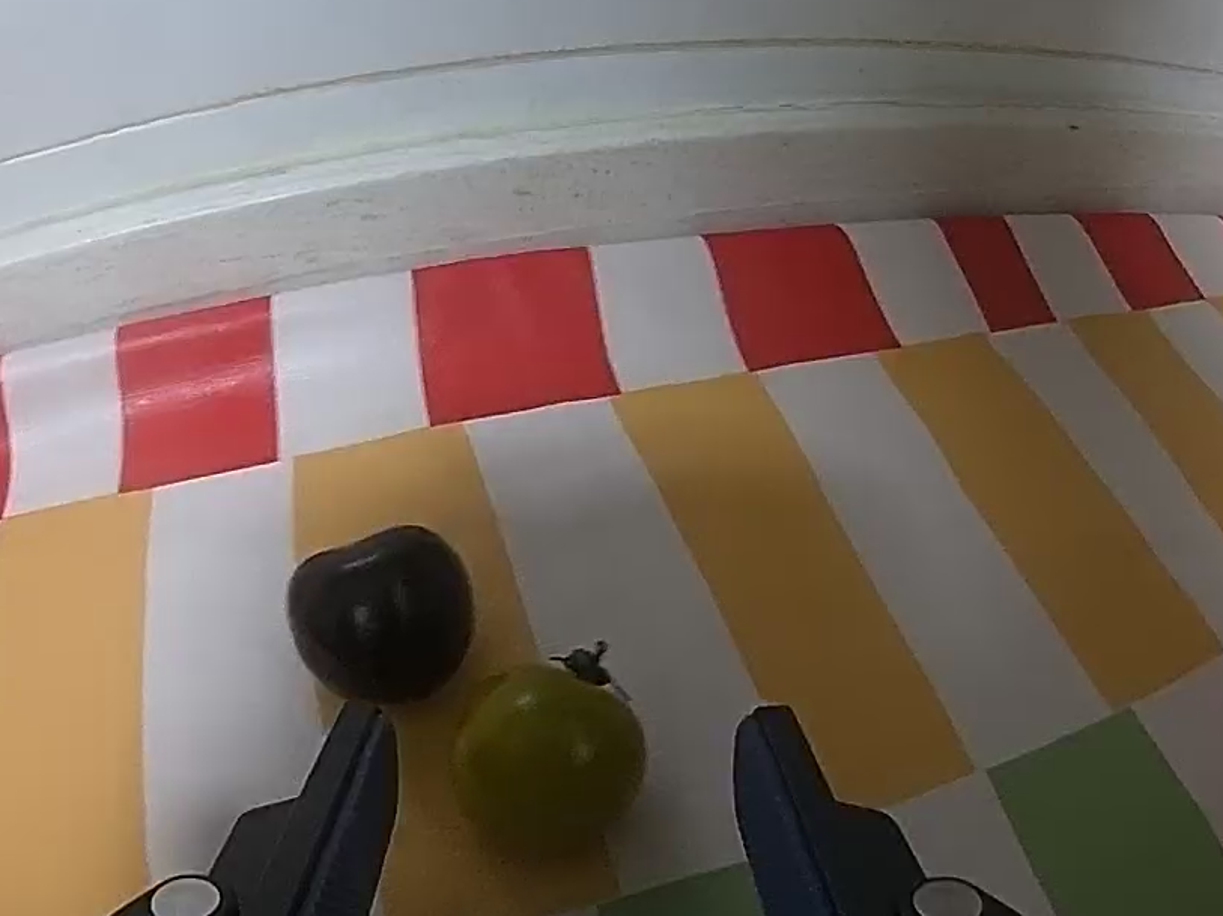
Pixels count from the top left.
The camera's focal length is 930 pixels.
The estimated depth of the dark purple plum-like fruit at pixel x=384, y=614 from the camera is 14.0 cm.
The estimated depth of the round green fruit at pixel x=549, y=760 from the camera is 12.4 cm.
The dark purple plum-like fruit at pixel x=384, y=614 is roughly 3.0 cm across.
